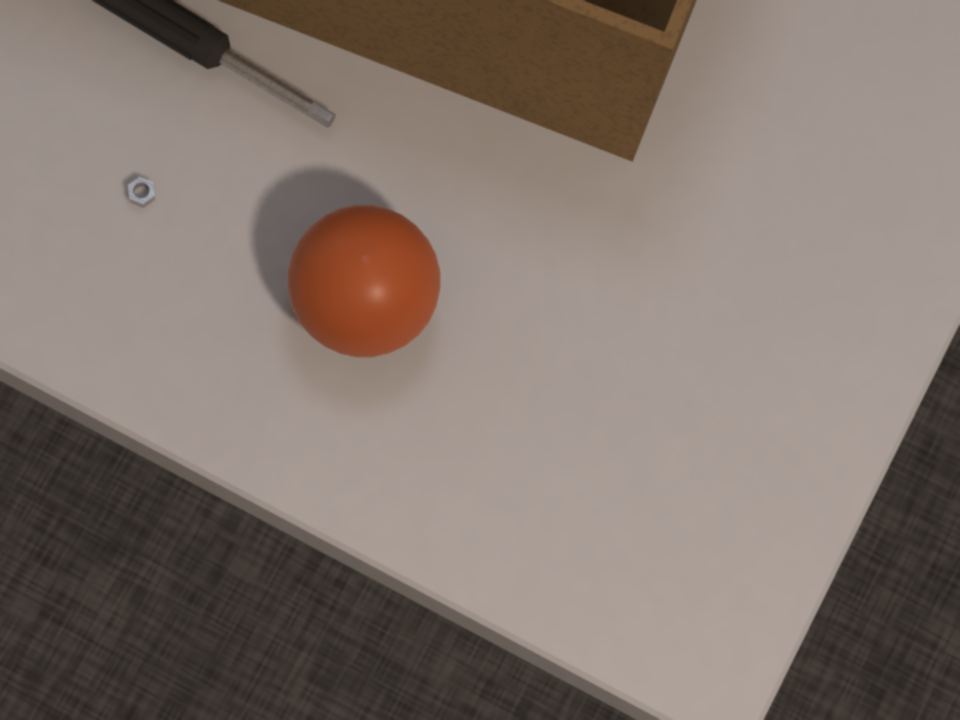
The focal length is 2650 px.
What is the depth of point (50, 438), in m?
1.90
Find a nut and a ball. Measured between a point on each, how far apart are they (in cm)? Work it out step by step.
Nut: pixel (137, 184), depth: about 101.3 cm
Ball: pixel (364, 281), depth: about 95.4 cm
Offset in the image plane: about 9.7 cm
Depth offset = 101.3 - 95.4 = 5.9 cm
Total distance = sqrt(offset in the image plane^2 + depth offset^2) = sqrt(9.7^2 + 5.9^2) = 11.4 cm
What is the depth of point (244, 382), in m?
1.00
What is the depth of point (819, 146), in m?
1.04
